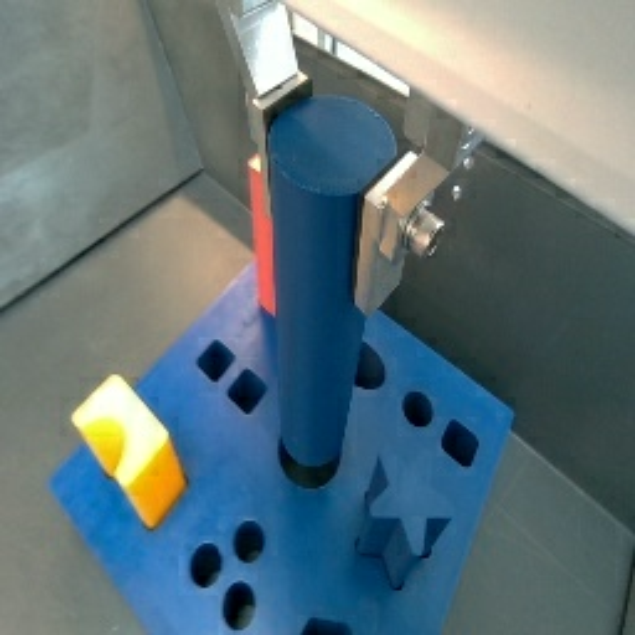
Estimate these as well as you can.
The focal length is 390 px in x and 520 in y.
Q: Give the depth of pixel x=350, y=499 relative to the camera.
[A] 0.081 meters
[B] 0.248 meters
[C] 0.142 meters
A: [B]
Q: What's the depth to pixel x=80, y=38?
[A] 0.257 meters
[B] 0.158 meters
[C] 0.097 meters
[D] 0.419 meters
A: [D]
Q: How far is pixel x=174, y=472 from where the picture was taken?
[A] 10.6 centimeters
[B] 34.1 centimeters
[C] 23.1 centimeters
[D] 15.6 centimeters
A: [C]
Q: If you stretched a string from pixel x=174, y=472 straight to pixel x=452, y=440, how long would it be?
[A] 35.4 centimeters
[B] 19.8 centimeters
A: [B]
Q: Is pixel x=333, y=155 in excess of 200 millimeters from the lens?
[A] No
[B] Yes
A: [A]
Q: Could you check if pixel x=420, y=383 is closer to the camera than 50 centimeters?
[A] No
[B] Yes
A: [B]
